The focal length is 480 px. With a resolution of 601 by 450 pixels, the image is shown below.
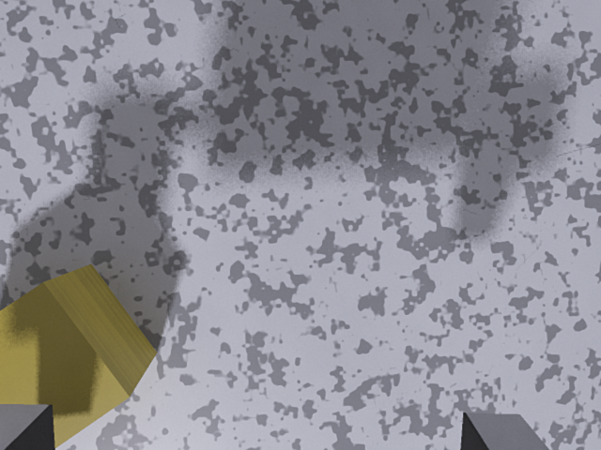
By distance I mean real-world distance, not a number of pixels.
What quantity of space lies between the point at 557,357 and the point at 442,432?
0.06 metres

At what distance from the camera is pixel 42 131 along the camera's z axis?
175 millimetres

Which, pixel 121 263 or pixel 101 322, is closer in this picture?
pixel 101 322

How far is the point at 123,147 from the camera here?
178 mm

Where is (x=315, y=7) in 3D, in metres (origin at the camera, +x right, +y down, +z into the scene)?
(0.006, -0.084, 0.183)

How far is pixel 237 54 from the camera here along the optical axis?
0.18 meters

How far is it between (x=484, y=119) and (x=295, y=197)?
83mm

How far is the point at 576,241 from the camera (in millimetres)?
199

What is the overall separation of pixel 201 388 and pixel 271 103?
0.374ft

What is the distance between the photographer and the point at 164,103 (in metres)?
0.18

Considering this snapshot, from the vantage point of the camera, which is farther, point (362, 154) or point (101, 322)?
point (362, 154)

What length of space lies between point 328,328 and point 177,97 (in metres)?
0.11

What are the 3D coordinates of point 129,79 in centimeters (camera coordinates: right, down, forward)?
(-6.4, -5.4, 17.7)

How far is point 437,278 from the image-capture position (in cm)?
19.4

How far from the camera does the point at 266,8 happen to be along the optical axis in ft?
0.60

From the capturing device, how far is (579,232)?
0.653ft
